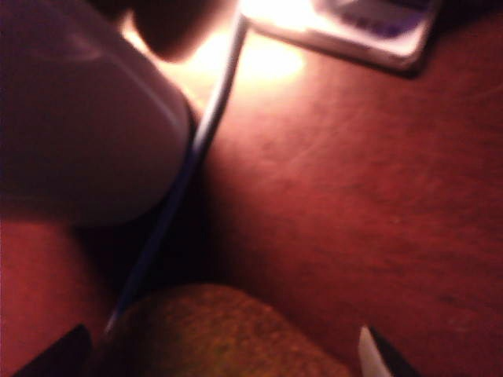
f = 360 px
1. gripper to the white bottle at (78, 118) move?? left right up down fwd back
Left: 3.0 centimeters; up: 5.5 centimeters; forward: 1.1 centimeters
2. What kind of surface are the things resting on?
A reddish-brown wood-like tabletop
3. What move in the gripper's own frame would carry the fingertips to the brown fuzzy kiwi at (228, 334)?
Right: 0.0 centimeters; down: 1.0 centimeters; forward: 0.7 centimeters
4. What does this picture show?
A dim, blurry close-up shows a brownish rounded object between gripper fingertips, with a pale cylindrical object, a thin cable and a brightly lit flat item beyond it.
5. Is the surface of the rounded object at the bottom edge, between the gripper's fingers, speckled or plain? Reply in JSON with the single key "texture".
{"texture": "speckled"}
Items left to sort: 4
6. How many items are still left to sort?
4 items
